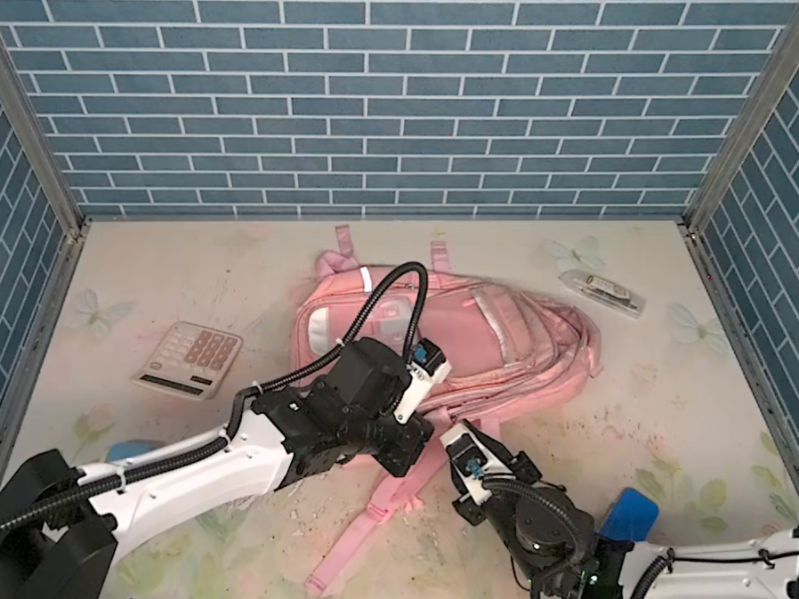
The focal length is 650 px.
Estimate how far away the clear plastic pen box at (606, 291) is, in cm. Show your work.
Physical size ≈ 13.6 cm
Endpoints: (568, 272), (643, 310)
Size in pixels = √((643 - 568)² + (310 - 272)²) = 84 px
Distance = focal length · physical size / size in pixels = 650 · 13.6 / 84 = 105.2 cm
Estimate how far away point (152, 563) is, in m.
0.843
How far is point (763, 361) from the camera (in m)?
1.092
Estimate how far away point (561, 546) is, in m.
0.619
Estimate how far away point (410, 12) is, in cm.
95.5
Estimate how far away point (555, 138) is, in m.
1.135
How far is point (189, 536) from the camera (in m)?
0.865
